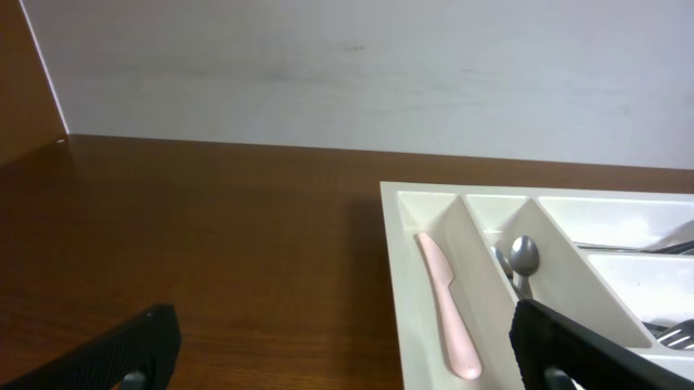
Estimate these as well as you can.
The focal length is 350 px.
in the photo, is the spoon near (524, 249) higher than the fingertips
yes
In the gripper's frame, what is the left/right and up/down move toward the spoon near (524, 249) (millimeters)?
191mm to the right / 148mm down
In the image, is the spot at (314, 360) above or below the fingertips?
below
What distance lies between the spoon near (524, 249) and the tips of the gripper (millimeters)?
345mm
